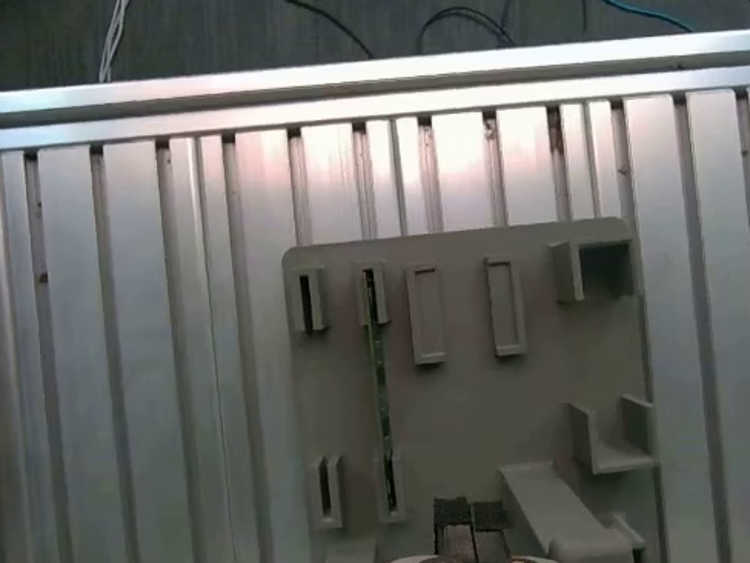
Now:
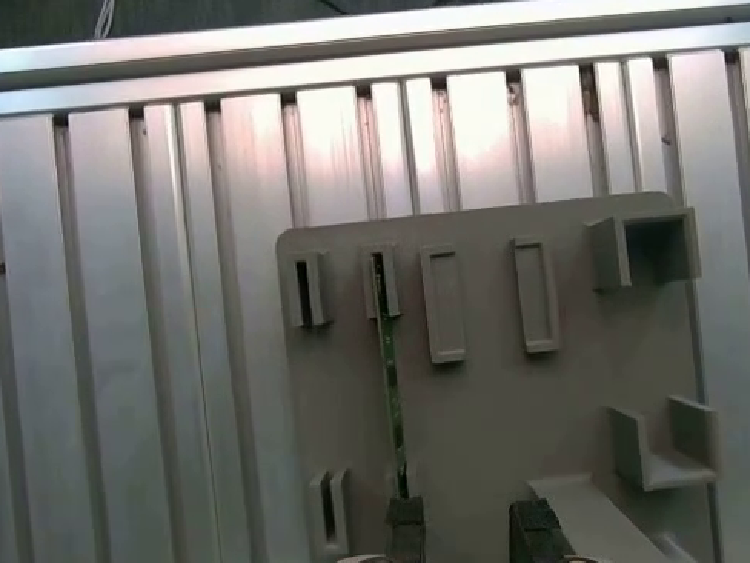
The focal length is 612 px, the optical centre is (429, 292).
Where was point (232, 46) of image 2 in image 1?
[246, 88]
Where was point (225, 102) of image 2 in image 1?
[239, 135]
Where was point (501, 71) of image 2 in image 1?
[479, 111]
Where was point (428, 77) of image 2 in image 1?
[415, 116]
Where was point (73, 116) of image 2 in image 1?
[107, 146]
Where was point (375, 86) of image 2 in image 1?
[369, 123]
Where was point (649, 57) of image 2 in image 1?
[607, 100]
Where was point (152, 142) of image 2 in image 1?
[176, 170]
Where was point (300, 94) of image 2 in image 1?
[304, 129]
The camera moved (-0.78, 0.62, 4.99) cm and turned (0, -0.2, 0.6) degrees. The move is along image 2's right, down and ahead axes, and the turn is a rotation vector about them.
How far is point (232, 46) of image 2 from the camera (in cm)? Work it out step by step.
Match in image 1: (246, 88)
Lens distortion: small
Corrected for the turn = (246, 88) rotated by (0, 0.2, -0.6) degrees = (246, 90)
Shift in y = 90 - 46 = 44 px
Pixels from centre = 90 - 292 = -202 px
Depth = (focal length * move down - pixels from centre * move ahead) / shift = (612 * 0.62 - (-202) * 4.99) / 44 = (379.44 - (-1007.98)) / 44 = 1387.42 / 44 = 31.5 cm
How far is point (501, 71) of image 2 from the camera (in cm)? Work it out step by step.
Match in image 1: (479, 111)
Lens distortion: small
Corrected for the turn = (479, 111) rotated by (0, 0.2, -0.6) degrees = (479, 110)
Shift in y = 110 - 71 = 39 px
Pixels from centre = 110 - 292 = -182 px
Depth = (focal length * move down - pixels from centre * move ahead) / shift = (612 * 0.62 - (-182) * 4.99) / 39 = (379.44 - (-908.18)) / 39 = 1287.62 / 39 = 33.0 cm
